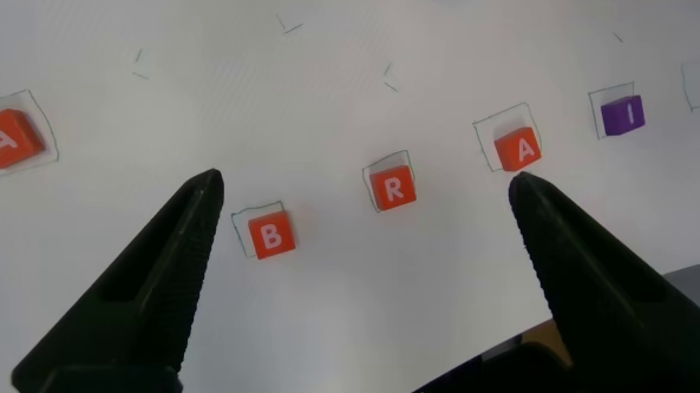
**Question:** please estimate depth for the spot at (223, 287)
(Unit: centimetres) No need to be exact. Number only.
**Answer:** 29

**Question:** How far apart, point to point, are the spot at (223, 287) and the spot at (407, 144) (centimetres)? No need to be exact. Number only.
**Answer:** 19

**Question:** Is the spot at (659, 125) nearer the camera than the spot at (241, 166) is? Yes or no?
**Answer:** no

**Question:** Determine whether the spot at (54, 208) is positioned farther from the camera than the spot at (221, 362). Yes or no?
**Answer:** no

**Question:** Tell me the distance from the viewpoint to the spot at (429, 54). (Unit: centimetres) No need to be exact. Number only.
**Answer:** 31

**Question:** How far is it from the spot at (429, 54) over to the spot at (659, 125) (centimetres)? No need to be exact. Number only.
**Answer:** 25

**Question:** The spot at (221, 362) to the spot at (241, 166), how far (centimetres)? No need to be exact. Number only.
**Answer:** 16

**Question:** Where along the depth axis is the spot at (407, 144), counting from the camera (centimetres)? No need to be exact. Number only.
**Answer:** 32

